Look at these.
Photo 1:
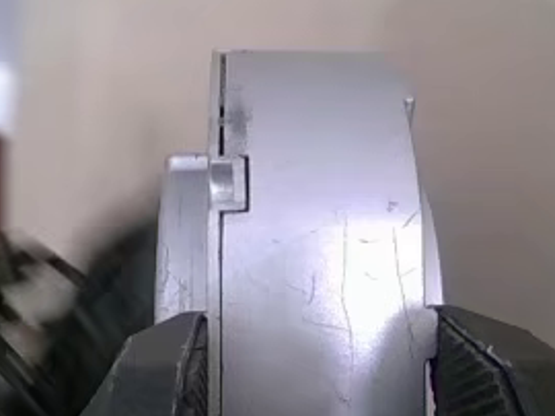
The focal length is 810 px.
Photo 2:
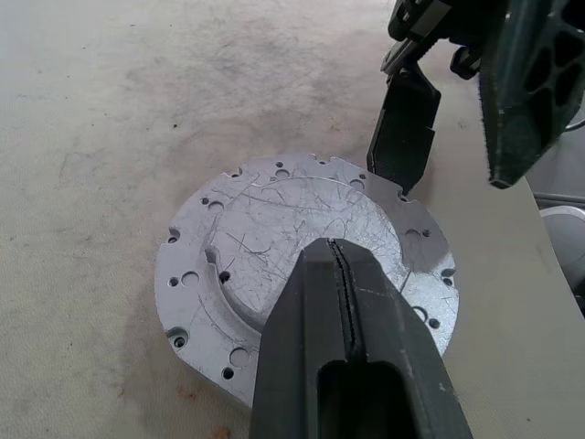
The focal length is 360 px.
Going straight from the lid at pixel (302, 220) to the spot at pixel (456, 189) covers 7.9 centimeters.
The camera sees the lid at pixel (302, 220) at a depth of 13.1 centimeters.
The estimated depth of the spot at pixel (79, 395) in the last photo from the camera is 11.3 centimeters.
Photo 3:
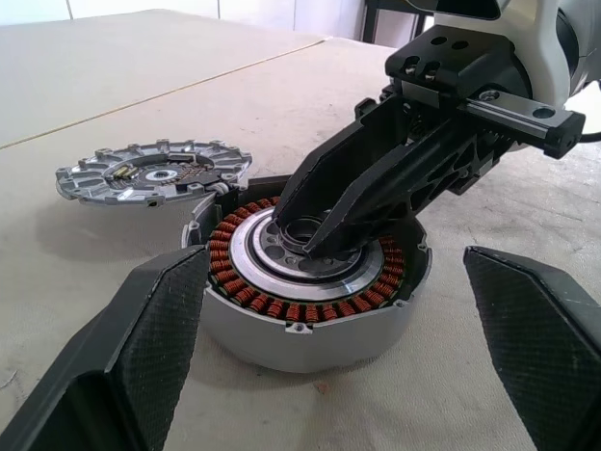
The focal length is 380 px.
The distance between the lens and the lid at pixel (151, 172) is 19.1 centimeters.
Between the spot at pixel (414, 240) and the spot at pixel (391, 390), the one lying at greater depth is the spot at pixel (414, 240).
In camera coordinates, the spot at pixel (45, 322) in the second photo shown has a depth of 12.6 centimeters.
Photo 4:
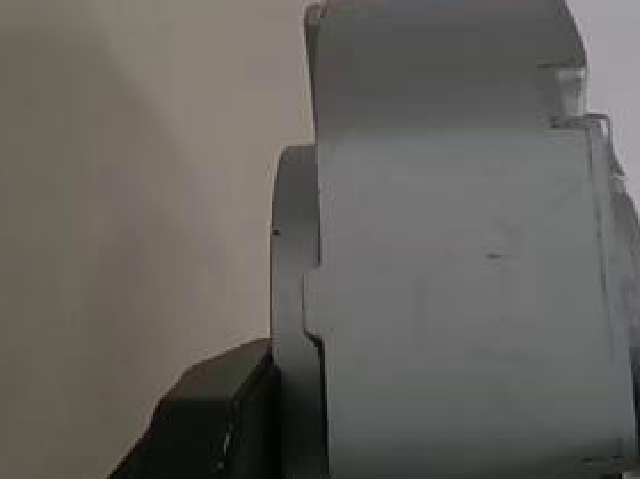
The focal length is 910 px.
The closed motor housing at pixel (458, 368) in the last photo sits 8.4 centimeters from the camera.
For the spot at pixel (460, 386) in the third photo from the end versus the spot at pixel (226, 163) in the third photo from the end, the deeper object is the spot at pixel (226, 163) in the third photo from the end.
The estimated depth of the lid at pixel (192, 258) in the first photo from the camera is 10.7 centimeters.
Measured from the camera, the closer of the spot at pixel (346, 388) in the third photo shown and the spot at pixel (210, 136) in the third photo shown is the spot at pixel (346, 388) in the third photo shown.
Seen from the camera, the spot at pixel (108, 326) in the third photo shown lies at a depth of 6.2 centimeters.
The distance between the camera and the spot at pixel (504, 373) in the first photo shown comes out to 7.7 centimeters.
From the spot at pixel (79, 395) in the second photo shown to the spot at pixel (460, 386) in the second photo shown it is 12.0 centimeters.
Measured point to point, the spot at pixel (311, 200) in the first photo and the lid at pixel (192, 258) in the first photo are 1.8 centimeters apart.
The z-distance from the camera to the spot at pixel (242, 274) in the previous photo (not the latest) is 13.6 centimeters.
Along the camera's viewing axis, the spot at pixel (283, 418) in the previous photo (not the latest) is 11.6 centimeters out.
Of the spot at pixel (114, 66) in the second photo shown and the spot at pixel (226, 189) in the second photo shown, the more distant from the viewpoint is the spot at pixel (114, 66) in the second photo shown.
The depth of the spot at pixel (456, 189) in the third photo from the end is 16.3 centimeters.
